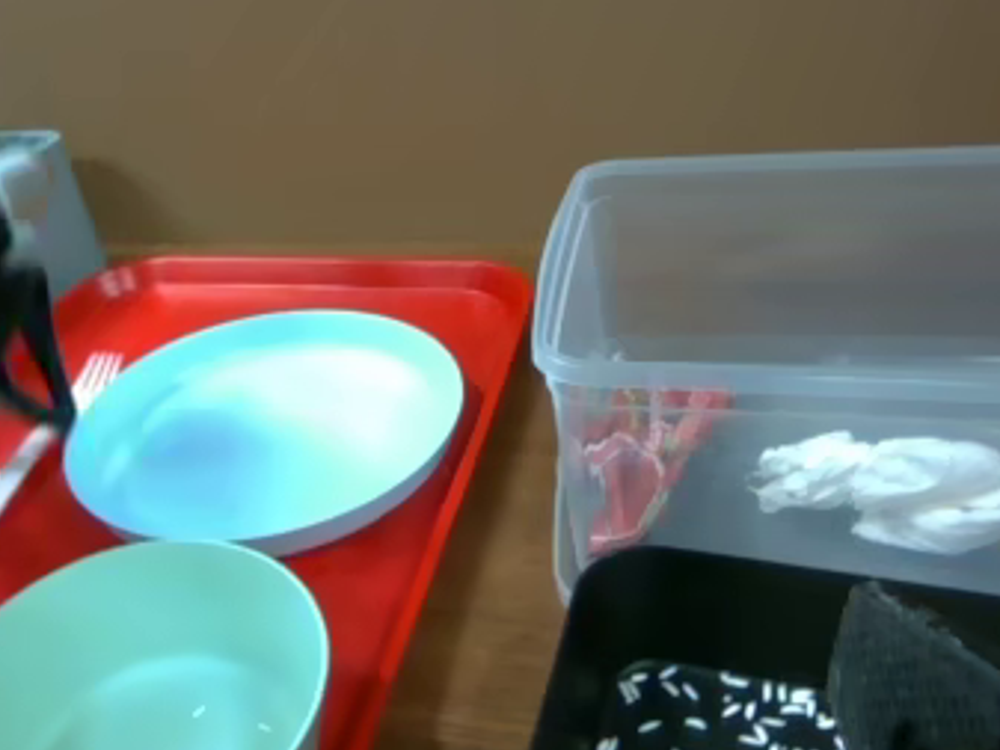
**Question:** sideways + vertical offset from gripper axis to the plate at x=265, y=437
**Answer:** 5.2 centimetres to the left, then 19.0 centimetres down

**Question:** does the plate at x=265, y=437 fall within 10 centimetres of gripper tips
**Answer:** no

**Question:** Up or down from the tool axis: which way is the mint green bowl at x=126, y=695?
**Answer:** down

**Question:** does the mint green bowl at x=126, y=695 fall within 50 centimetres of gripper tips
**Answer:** yes

